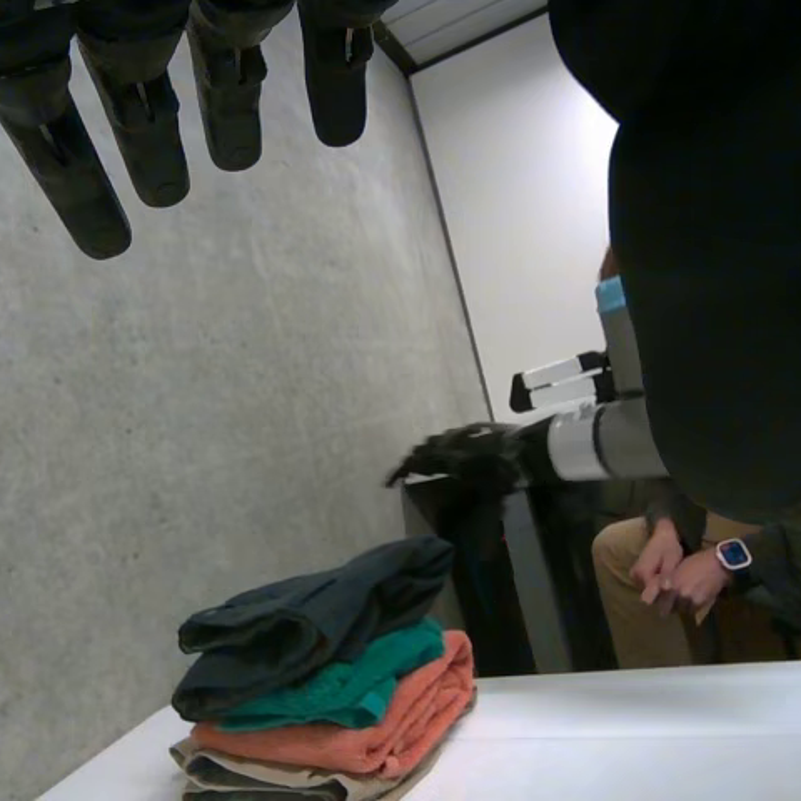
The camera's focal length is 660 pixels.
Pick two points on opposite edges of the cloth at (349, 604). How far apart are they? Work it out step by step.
Physical span ≈ 27.0 cm
Edge pixels: (186, 674), (451, 561)
Apparent span = sqrt((451 - 186)^2 + (674 - 561)^2) = 288 px
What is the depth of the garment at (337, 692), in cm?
51.2
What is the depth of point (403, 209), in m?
2.417
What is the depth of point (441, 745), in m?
0.602
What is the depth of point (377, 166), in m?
2.267
